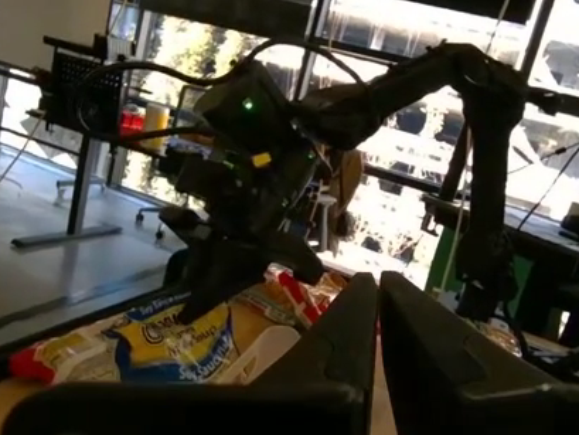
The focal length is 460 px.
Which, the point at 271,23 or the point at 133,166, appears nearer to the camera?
the point at 271,23

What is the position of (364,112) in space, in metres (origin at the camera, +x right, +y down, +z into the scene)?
(0.080, -0.111, 0.479)

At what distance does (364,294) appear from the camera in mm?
90

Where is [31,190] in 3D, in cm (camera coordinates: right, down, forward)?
(-190.8, -20.2, 358.2)

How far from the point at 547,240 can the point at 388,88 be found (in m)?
0.747

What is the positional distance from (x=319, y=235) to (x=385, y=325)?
281.3 cm

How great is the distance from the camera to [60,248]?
2.786m

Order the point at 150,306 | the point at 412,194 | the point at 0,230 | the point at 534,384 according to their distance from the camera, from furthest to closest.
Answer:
1. the point at 412,194
2. the point at 0,230
3. the point at 150,306
4. the point at 534,384

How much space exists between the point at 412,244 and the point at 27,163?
10.934ft

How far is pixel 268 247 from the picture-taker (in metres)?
0.417

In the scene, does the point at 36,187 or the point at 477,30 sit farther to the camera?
the point at 36,187

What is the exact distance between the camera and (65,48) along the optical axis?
7.532ft

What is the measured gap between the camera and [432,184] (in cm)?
314.9

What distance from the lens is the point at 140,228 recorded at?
3.509 meters

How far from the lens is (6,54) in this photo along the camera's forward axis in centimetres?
347.1

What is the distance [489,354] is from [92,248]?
3.109 m

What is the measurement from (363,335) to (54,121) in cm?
265.6

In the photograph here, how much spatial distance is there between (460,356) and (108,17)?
3.634 meters

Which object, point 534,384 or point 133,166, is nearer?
point 534,384

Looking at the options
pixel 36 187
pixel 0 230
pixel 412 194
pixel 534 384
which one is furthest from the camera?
pixel 36 187

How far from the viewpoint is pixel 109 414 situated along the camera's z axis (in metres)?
0.037

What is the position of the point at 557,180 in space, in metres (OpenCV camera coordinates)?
(1.634, -0.224, 2.646)

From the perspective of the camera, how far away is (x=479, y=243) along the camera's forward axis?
649mm
